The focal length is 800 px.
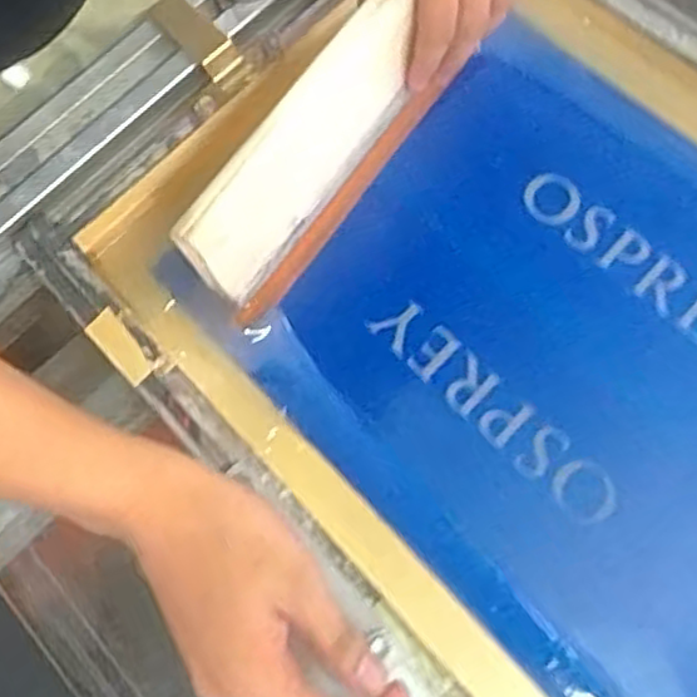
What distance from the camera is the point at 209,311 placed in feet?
1.59

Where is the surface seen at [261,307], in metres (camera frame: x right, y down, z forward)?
(-0.053, -0.026, 0.475)

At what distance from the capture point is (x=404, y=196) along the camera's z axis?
507 mm

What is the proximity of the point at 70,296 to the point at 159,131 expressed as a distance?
12.0 cm

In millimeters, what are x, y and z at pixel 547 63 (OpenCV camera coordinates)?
(129, -188, 521)

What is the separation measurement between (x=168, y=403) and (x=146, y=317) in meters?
0.06

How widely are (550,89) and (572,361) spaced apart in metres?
0.17

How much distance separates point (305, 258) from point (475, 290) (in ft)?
0.34

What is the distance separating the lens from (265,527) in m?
0.37

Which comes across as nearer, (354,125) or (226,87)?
(354,125)

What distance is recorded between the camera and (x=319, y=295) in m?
0.49

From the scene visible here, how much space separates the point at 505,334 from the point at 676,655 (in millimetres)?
168

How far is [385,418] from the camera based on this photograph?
481mm

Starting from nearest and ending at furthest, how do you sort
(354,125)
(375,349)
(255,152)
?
(255,152), (354,125), (375,349)

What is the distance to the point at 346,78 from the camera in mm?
418

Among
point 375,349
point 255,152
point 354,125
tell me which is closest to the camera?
point 255,152

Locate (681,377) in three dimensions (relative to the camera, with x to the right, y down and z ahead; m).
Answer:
(0.179, 0.010, 0.489)

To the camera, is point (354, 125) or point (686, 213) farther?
point (686, 213)

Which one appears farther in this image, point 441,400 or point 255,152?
point 441,400

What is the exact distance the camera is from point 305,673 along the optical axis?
1.250 feet

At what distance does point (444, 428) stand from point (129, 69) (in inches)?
11.82

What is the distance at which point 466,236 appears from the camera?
1.651ft

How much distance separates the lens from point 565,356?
1.601 feet
